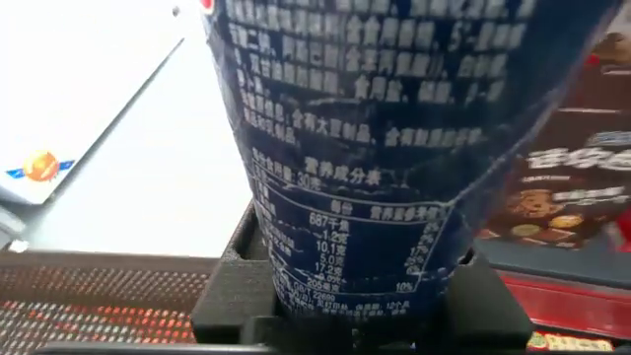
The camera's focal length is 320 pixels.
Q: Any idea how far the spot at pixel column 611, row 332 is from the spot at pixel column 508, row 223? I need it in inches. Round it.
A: 5 in.
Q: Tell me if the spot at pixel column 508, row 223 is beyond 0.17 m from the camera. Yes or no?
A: Yes.
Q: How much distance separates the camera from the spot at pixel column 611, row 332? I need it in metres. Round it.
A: 0.26 m.
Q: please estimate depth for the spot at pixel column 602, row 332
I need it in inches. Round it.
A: 10 in.
